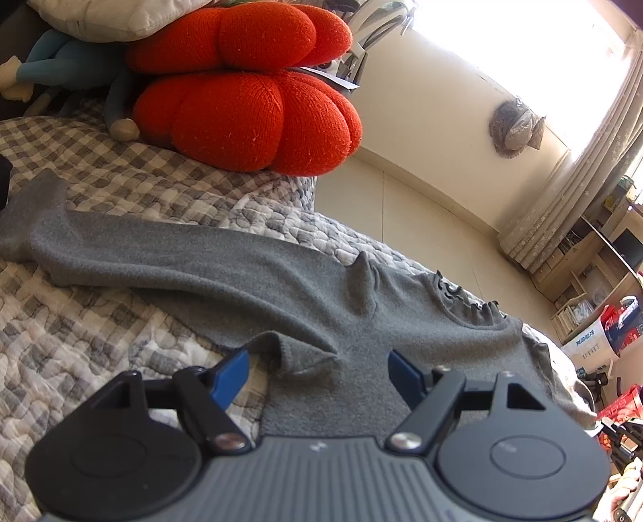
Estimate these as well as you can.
depth of the checked quilt located at (x=100, y=321): 6.0in
larger camera distance the surface at (x=518, y=133) or the surface at (x=351, y=71): the surface at (x=518, y=133)
grey long-sleeved sweater position in the image: (x=281, y=273)
the surface at (x=484, y=351) distance from lens: 10.7in
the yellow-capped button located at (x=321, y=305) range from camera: no yellow-capped button in view
